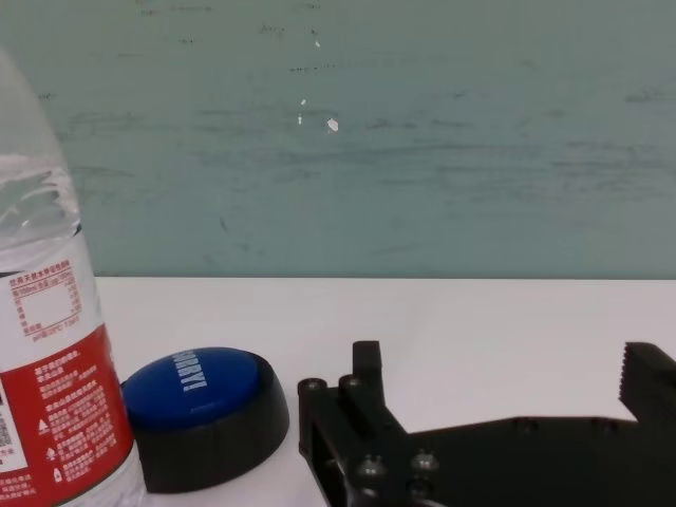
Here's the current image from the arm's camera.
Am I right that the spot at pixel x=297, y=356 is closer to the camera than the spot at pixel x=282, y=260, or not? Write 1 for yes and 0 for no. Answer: 1
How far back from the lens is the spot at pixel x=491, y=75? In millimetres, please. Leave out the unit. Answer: 441
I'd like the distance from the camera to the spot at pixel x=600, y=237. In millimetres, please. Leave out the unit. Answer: 462
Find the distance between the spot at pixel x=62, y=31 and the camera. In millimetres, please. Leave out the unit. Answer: 516
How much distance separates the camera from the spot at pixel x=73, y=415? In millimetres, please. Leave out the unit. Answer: 220
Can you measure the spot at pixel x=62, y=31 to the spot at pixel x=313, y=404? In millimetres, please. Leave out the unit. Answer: 487
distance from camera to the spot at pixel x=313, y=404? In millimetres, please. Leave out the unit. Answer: 140
